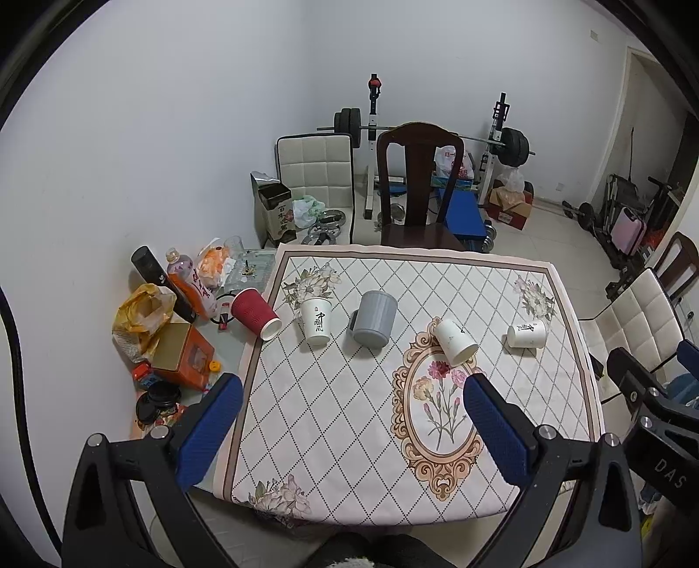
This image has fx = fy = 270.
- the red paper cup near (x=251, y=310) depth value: 22 in
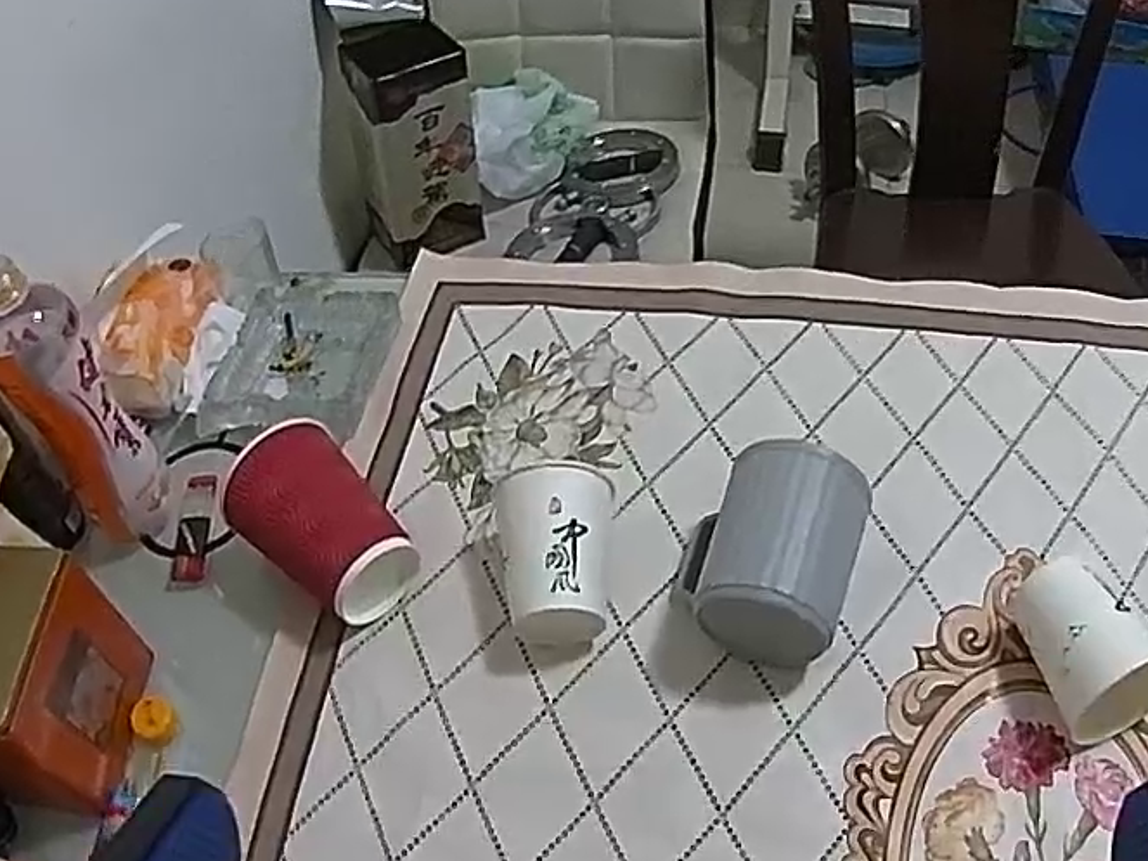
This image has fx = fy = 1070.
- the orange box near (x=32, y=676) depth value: 19 in
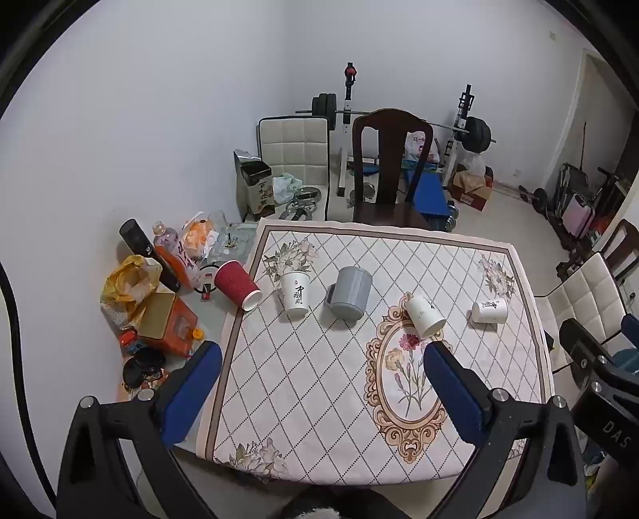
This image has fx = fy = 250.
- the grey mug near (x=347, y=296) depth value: 20 in
